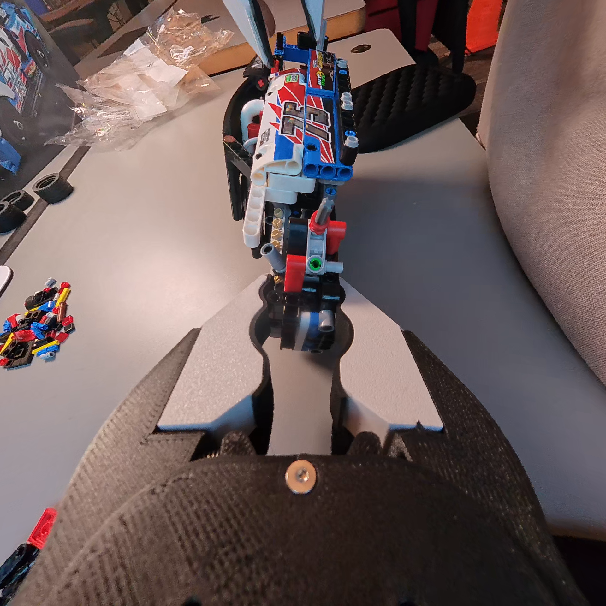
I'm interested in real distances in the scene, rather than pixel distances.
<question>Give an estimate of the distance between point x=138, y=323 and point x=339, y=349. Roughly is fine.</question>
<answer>~18 centimetres</answer>
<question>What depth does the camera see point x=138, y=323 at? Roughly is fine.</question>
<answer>~23 centimetres</answer>
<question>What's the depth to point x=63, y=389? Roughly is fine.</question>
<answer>~21 centimetres</answer>
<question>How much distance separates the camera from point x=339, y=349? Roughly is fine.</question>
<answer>~18 centimetres</answer>
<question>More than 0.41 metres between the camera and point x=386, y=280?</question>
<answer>no</answer>
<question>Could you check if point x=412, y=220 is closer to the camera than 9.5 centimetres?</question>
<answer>no</answer>
